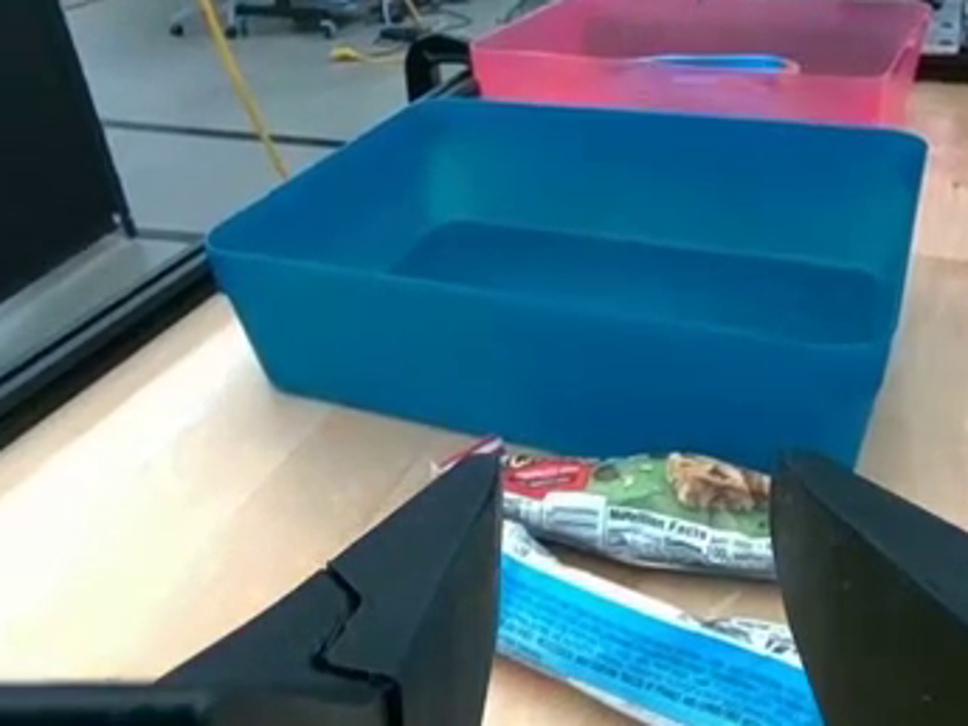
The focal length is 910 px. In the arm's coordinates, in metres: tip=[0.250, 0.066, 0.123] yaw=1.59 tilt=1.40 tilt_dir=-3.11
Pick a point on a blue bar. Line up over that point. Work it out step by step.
Blue bar: at (665, 651)
Spot straight below the gripper: below the image
Error right in the image ≈ 0.013 m
Error up in the image ≈ 0.074 m
Image right, in the arm's axes = (cos(yaw), sin(yaw)) = (cos(1.59), sin(1.59)) = (-0.019, 1.000)
Image up, in the arm's axes = (-sin(yaw), cos(yaw)) = (-1.000, -0.019)
Move = error right * image right + error up * image up = 0.013 * (-0.019, 1.000) + 0.074 * (-1.000, -0.019) = (-0.074, 0.012) m
Target = tip + move = (0.250, 0.066) + (-0.074, 0.012) = (0.176, 0.078) m
Length of the move = sqrt((-0.074)^2 + 0.012^2) = 0.075 m
Lined up to begin with (within 0.02 m)? 0.075 >= 0.02, so no
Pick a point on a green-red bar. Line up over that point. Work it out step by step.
Green-red bar: at (665, 510)
Spot straight below the gripper: below the image
Error right in the image ≈ 0.019 m
Error up in the image ≈ 0.127 m
Image right, in the arm's axes = (cos(yaw), sin(yaw)) = (cos(1.59), sin(1.59)) = (-0.019, 1.000)
Image up, in the arm's axes = (-sin(yaw), cos(yaw)) = (-1.000, -0.019)
Move = error right * image right + error up * image up = 0.019 * (-0.019, 1.000) + 0.127 * (-1.000, -0.019) = (-0.127, 0.017) m
Target = tip + move = (0.250, 0.066) + (-0.127, 0.017) = (0.123, 0.083) m
Length of the move = sqrt((-0.127)^2 + 0.017^2) = 0.128 m
Lined up to begin with (within 0.02 m)? 0.128 >= 0.02, so no
